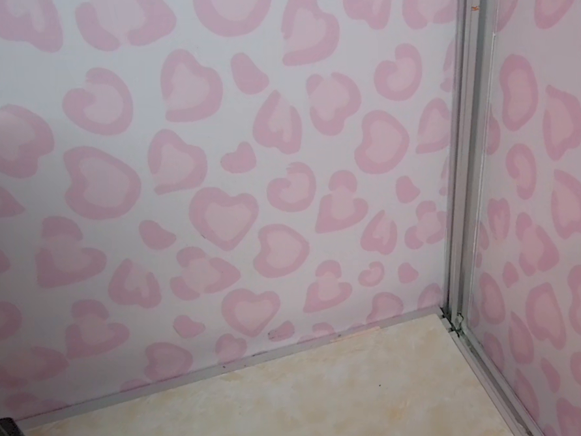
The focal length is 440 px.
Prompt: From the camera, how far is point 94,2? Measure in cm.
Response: Approximately 45.7 centimetres

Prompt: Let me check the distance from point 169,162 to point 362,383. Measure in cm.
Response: Approximately 32.1 centimetres

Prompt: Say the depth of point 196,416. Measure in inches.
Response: Approximately 21.3 inches

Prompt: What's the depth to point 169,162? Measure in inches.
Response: Approximately 20.4 inches

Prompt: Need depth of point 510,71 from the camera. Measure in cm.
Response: Approximately 44.7 centimetres

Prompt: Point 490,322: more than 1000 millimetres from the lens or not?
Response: Nope

